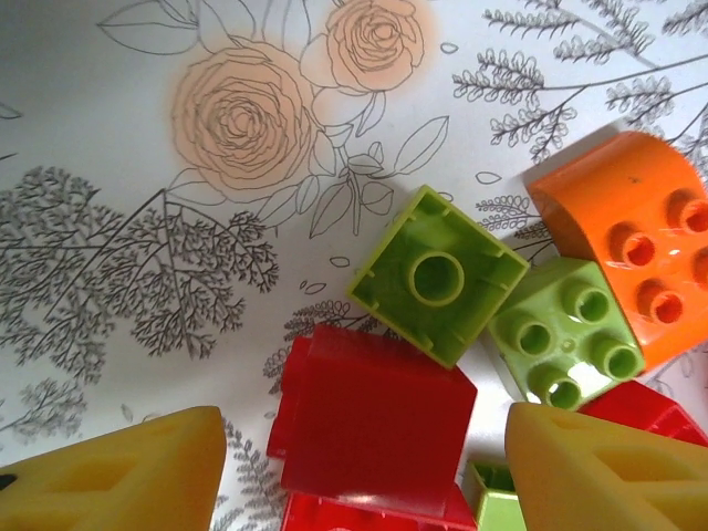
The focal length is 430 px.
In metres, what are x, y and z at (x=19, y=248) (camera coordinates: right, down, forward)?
(-0.094, -0.005, 0.118)

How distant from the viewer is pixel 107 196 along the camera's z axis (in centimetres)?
11.7

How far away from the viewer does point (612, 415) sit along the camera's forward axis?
4.53 inches

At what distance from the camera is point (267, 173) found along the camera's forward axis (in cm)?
11.9

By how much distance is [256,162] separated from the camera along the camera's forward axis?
0.388 ft

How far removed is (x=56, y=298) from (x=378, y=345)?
0.298ft

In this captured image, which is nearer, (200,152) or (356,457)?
(356,457)

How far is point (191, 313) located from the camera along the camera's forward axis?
0.398ft

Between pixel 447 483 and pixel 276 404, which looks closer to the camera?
pixel 447 483

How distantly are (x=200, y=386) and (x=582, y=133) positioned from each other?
131mm

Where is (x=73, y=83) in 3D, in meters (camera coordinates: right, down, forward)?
(-0.076, -0.049, 0.114)

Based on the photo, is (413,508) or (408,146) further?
(408,146)

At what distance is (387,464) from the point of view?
9.4 centimetres

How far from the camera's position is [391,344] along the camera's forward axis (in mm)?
115

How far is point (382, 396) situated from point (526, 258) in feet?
0.200

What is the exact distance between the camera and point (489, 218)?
0.122m

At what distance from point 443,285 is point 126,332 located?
89 mm

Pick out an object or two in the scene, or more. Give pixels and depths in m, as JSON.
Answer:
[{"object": "green brick", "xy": [440, 276], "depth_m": 0.105}, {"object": "red brick", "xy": [377, 409], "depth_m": 0.093}]
